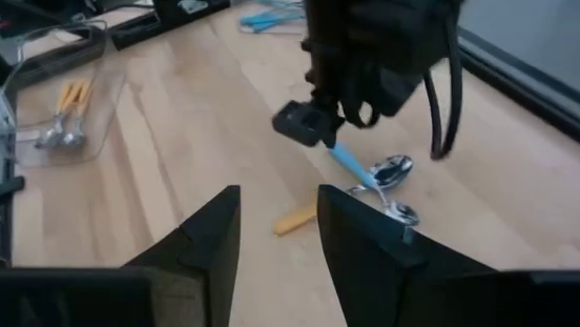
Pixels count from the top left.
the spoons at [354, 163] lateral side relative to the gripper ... Right
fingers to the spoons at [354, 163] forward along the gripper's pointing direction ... 0.318 meters
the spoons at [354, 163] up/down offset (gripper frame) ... 0.132 meters down
